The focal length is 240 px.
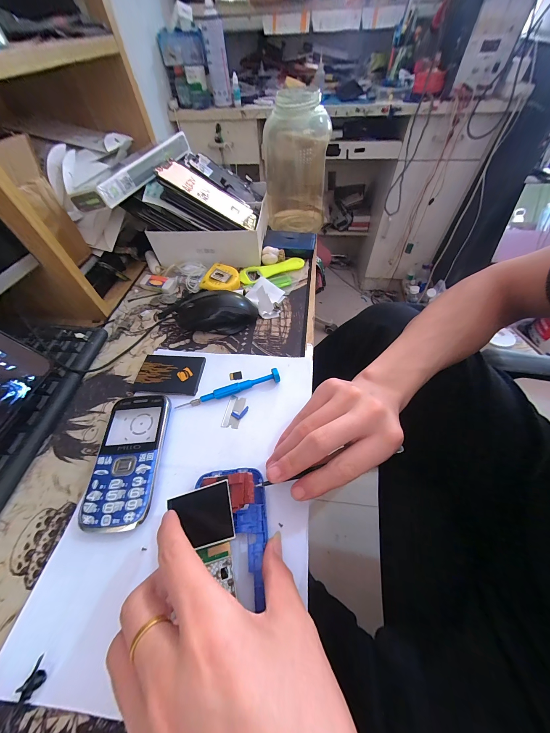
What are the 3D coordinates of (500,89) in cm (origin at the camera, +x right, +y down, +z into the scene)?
(82.1, -100.8, 89.2)

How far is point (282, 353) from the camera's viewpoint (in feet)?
1.05

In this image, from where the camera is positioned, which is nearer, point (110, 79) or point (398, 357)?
point (398, 357)

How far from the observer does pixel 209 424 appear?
0.26 meters

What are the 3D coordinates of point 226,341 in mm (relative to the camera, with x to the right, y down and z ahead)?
(-67, -35, 335)

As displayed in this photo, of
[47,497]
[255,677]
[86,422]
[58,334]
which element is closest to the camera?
[255,677]

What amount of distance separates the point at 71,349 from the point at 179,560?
292 millimetres

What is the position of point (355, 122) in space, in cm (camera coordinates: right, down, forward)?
(32.7, -99.1, 99.6)

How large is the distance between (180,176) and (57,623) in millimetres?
492

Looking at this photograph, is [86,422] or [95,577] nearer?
[95,577]

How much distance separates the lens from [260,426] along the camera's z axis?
262 mm

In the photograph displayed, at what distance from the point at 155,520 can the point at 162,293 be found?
12.49 inches

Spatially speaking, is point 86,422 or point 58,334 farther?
point 58,334

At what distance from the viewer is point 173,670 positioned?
0.347ft

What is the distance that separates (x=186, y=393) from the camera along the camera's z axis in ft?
0.93

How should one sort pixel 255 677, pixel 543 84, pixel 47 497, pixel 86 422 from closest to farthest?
pixel 255 677 → pixel 47 497 → pixel 86 422 → pixel 543 84

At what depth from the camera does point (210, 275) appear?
0.38 metres

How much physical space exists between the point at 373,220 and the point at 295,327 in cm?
160.6

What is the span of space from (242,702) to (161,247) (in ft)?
1.58

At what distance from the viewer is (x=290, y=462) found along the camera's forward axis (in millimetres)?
199

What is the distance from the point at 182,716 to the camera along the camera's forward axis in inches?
3.80

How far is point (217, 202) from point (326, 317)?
1.08m

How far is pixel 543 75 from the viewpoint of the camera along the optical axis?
84.3 cm
